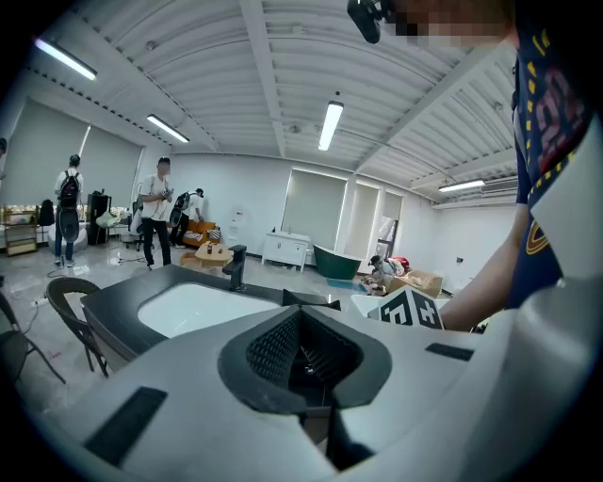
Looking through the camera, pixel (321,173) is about 369.0cm away.
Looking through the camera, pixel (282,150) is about 303.7cm away.
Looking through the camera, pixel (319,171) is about 367.1cm away.
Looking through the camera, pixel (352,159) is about 316.1cm away.
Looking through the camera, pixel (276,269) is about 316.6cm away.
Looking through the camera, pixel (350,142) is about 249.8cm away.
